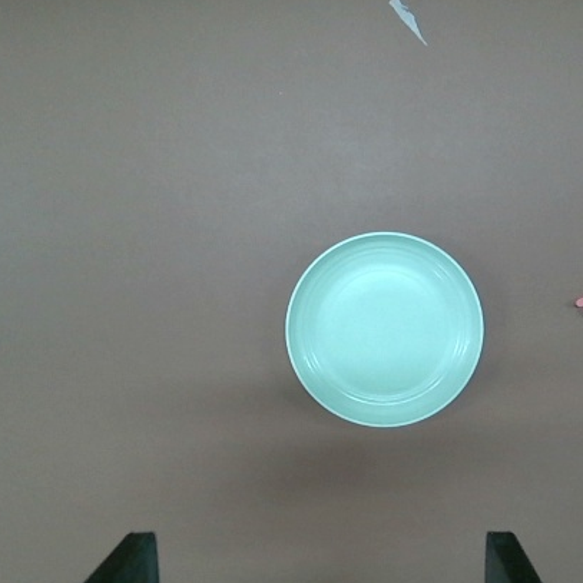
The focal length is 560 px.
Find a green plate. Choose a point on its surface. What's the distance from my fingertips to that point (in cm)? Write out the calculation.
Where the fingertips would meet: pixel (323, 544), depth ≈ 16.4 cm
Green plate: pixel (384, 312), depth ≈ 57.3 cm
Ahead = object depth - fingertip depth = 57.3 - 16.4 = 40.9 cm
Right of the fingertips ≈ 3.7 cm
Down from the fingertips ≈ -8.4 cm
Distance = sqrt(ahead^2 + right^2 + down^2) = sqrt(40.9^2 + 3.7^2 + (-8.4)^2) = 41.9 cm
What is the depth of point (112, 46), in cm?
53.9
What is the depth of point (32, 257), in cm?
56.8
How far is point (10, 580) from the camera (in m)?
0.62
